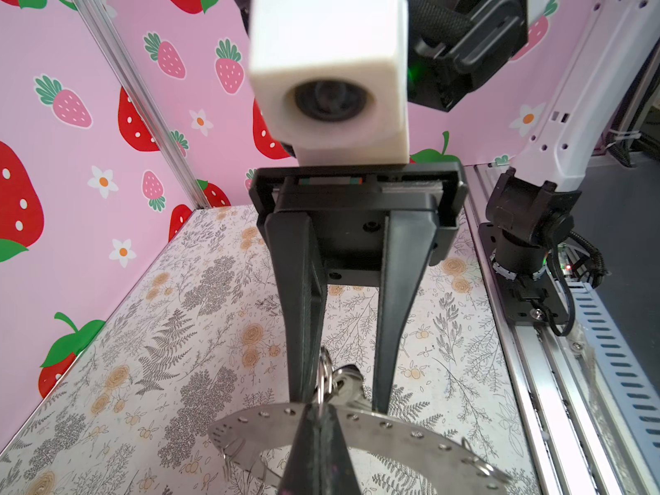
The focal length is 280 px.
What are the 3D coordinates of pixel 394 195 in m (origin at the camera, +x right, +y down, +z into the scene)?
(0.028, -0.021, 0.124)

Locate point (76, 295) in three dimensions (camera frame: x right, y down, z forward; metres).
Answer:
(-0.508, 0.089, 0.530)

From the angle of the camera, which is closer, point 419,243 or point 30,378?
point 419,243

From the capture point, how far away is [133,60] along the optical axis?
64.2 centimetres

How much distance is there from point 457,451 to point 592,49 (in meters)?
0.372

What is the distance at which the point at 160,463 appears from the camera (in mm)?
342

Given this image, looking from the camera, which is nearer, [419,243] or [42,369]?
[419,243]

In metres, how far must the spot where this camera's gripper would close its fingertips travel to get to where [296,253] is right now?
0.060

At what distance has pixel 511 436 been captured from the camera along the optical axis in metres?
0.299

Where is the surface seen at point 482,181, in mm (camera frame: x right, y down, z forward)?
(334, -135, 630)

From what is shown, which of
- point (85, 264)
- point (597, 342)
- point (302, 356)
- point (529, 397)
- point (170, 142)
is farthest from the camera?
point (170, 142)

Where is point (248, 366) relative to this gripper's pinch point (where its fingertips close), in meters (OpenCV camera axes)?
(-0.123, 0.117, 0.325)

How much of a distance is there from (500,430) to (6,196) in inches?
31.12

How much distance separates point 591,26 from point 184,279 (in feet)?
2.315

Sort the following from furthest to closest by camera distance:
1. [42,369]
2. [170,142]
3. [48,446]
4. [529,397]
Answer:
[170,142]
[42,369]
[48,446]
[529,397]

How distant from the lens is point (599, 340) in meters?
0.352

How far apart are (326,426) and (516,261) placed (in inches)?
17.04

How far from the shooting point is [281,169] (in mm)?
140

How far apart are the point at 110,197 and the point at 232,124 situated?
32.1cm

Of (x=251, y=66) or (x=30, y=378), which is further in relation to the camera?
(x=30, y=378)

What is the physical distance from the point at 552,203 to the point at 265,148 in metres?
0.614

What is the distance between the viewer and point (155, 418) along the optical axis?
38.6 cm

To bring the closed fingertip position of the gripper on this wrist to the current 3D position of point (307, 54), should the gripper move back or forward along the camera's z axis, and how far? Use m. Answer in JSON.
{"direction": "back", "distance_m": 0.031}

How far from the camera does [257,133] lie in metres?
0.705

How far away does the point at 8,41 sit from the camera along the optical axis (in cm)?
46.3

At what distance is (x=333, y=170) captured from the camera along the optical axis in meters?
0.135

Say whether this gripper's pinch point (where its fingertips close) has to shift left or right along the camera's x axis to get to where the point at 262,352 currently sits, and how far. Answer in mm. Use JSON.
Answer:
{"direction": "left", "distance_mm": 104}
